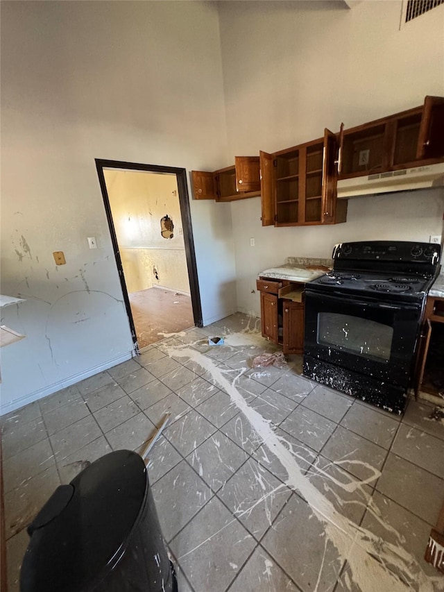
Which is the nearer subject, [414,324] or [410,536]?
[410,536]

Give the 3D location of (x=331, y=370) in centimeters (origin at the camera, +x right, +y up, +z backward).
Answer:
(92, -62, -206)

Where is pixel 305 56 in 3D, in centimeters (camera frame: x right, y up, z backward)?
(81, 233, -241)

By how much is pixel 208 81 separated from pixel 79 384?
379 centimetres

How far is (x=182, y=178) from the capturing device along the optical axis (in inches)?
119

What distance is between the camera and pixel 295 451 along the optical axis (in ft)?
5.16

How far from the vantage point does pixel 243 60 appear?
9.48ft

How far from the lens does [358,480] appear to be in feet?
4.53

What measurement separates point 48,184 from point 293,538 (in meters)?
2.96

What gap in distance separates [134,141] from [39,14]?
102cm

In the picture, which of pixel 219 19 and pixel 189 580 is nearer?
pixel 189 580

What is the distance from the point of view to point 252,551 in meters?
1.13

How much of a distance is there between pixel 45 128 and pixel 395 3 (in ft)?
9.51

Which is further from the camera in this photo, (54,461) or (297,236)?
(297,236)

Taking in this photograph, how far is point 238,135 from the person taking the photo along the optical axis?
321 centimetres

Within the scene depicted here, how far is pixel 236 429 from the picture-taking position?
1768 millimetres

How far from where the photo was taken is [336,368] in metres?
2.03

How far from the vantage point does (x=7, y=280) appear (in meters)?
2.05

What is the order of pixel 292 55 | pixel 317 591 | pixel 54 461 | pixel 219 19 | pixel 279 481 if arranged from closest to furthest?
pixel 317 591
pixel 279 481
pixel 54 461
pixel 292 55
pixel 219 19

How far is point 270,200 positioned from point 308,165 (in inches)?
19.6

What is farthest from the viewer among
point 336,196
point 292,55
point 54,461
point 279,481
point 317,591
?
point 292,55

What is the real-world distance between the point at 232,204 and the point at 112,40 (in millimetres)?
2022

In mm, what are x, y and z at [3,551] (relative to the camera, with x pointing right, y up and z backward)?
(-1050, -1228, -1188)
